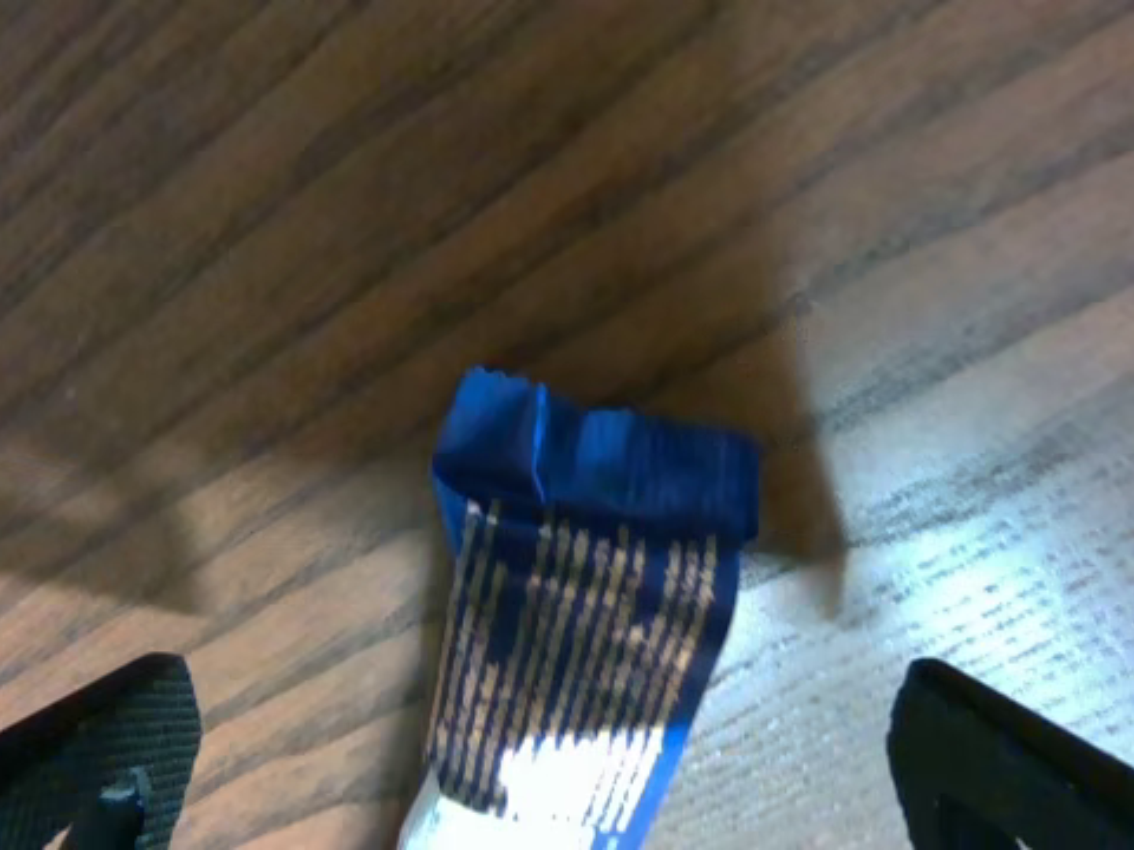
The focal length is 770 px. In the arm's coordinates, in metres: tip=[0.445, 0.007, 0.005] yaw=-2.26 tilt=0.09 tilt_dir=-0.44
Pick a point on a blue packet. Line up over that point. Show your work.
Blue packet: pixel (596, 499)
Where the gripper would land: (528, 697)
Error right in the picture ≈ 0.008 m
Error up in the picture ≈ 0.027 m
Picture right, in the arm's axes = (cos(yaw), sin(yaw)) = (cos(-2.26), sin(-2.26)) = (-0.636, -0.772)
Picture up, in the arm's axes = (-sin(yaw), cos(yaw)) = (0.772, -0.636)
Move = error right × picture right + error up × picture up = 0.008 × (-0.636, -0.772) + 0.027 × (0.772, -0.636) = (0.016, -0.023) m
Goal = tip + move = (0.445, 0.007) + (0.016, -0.023) = (0.461, -0.016) m
Distance to move = √(0.016² + (-0.023)²) = 0.028 m
Lined up already (within 0.02 m)? 0.028 ≥ 0.02, so no
